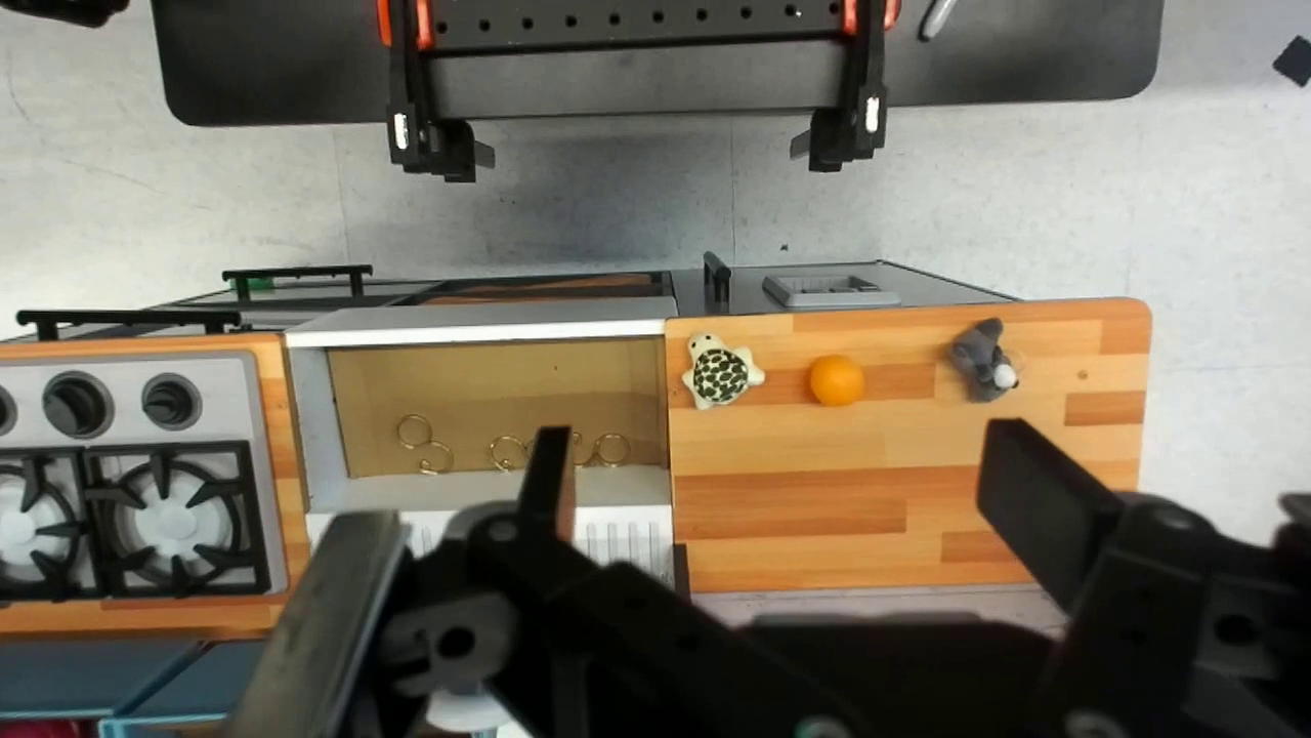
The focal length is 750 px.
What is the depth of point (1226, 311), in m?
1.165
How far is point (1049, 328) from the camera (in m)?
0.616
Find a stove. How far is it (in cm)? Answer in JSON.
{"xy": [173, 522], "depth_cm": 65.8}
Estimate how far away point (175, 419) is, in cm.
63.9
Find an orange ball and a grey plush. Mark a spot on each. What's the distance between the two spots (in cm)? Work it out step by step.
Orange ball: pixel (837, 380), depth ≈ 61.1 cm
Grey plush: pixel (983, 360), depth ≈ 59.6 cm
Difference in the image plane ≈ 11.4 cm
Depth difference = 61.1 - 59.6 = 1.5 cm
Distance = √(difference in the image plane² + depth difference²) = √(11.4² + 1.5²) = 11.5 cm
